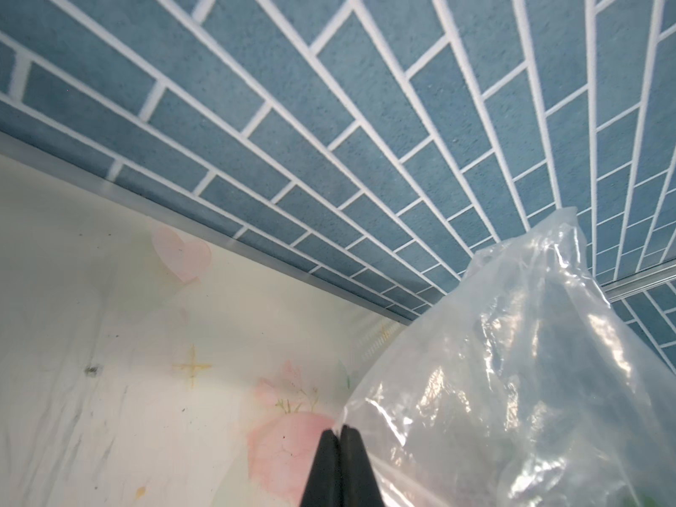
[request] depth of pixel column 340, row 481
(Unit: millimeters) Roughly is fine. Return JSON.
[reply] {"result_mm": 67}
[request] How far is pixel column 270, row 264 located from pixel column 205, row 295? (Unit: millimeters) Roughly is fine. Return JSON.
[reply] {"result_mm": 103}
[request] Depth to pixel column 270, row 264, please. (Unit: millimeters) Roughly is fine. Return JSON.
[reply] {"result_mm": 345}
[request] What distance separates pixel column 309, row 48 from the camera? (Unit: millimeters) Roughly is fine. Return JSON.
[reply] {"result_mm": 190}
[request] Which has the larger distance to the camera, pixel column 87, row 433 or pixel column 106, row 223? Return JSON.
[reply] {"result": "pixel column 106, row 223"}
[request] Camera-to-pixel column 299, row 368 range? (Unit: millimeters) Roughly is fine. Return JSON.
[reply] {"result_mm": 293}
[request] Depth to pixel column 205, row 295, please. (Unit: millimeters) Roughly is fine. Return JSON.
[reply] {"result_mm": 250}
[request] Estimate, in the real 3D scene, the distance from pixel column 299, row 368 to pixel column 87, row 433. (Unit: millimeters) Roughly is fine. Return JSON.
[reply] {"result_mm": 173}
